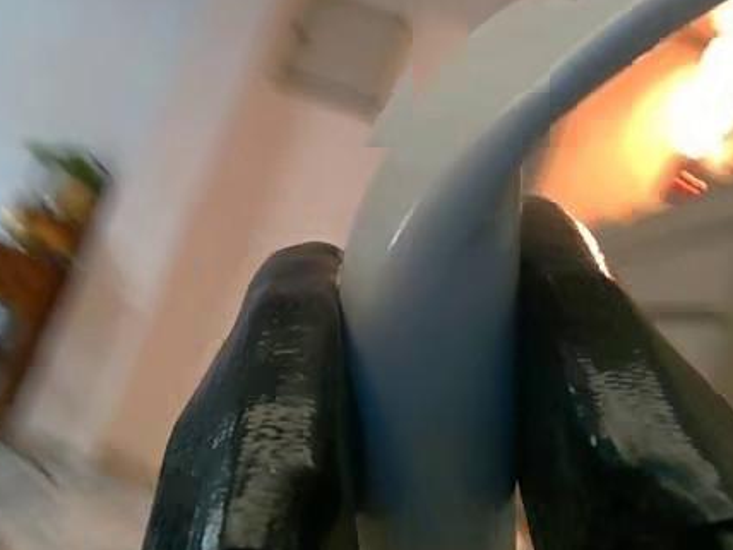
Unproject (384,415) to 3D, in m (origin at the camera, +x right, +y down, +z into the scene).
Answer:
(0.002, 0.015, 0.075)

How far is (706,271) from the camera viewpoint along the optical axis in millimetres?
894

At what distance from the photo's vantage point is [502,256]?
0.071m

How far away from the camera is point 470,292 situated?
70 mm

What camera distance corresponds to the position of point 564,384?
2.53 inches

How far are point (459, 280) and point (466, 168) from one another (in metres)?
0.011

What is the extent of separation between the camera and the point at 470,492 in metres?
0.081

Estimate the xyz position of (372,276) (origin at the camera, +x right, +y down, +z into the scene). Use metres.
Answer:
(0.000, 0.000, 0.071)

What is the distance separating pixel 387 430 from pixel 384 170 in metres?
0.028

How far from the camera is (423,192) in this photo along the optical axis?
0.067m

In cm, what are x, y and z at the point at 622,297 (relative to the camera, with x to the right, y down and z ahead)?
(2.4, 0.2, 7.0)

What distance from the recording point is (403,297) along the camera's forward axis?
0.228 ft

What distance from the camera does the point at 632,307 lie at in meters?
0.070

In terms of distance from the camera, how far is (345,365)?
0.241ft
